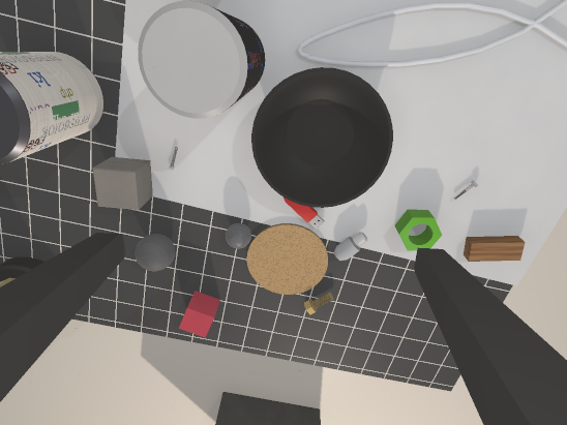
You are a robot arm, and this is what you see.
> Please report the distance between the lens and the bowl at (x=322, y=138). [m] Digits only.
0.350
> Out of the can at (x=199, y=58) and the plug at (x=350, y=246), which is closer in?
can
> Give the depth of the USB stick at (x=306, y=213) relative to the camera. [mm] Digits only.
380
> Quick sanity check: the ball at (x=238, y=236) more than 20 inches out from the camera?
no
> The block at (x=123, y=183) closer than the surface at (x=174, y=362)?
yes
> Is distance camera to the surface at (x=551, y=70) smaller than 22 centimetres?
no
